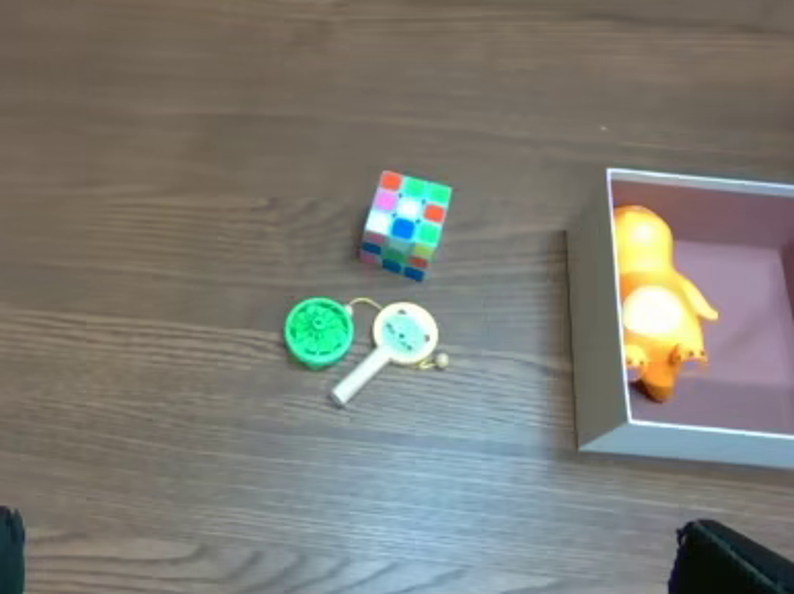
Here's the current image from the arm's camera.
<question>How much further along its pointing direction must the tool tip go to reach the level of the orange plush animal at (663, 303) (centimetres)? Roughly is fine. Number only.</question>
<answer>36</answer>
<question>how much to nudge the hand left or right for the colourful puzzle cube
Use centimetres. Roughly is fine. Number only. Count right as positive.</question>
<answer>4</answer>
<question>Along the gripper's forward direction, how far do the fingertips have left to the green round toy (centimetres)? Roughly is fine. Number only.</question>
<answer>38</answer>
<question>The colourful puzzle cube — depth (centimetres)? Roughly is fine. Number only.</question>
<answer>51</answer>
<question>How far sideways must you move the gripper to be aligned with the orange plush animal at (663, 303) (centimetres)? Roughly is fine. Number only. Positive means right.</question>
<answer>22</answer>
